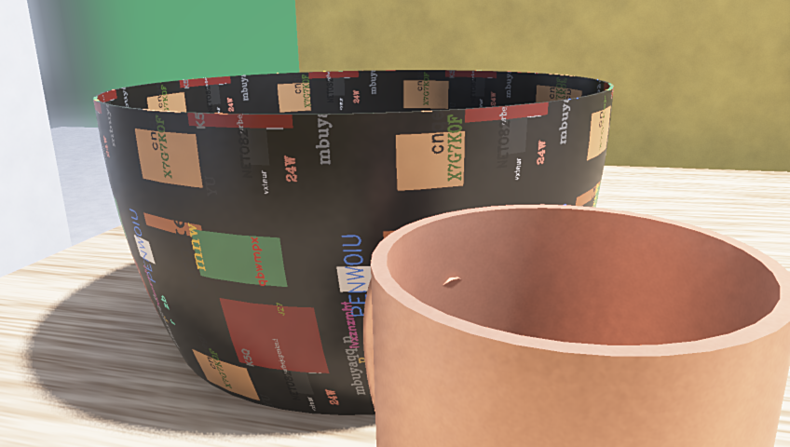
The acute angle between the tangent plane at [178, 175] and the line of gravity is 3°.
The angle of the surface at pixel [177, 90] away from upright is 1°.
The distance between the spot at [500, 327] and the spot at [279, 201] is 3.3 inches.
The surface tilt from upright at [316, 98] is 2°.
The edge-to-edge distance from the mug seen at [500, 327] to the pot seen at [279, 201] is 0.8 inches.
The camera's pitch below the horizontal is 17°.
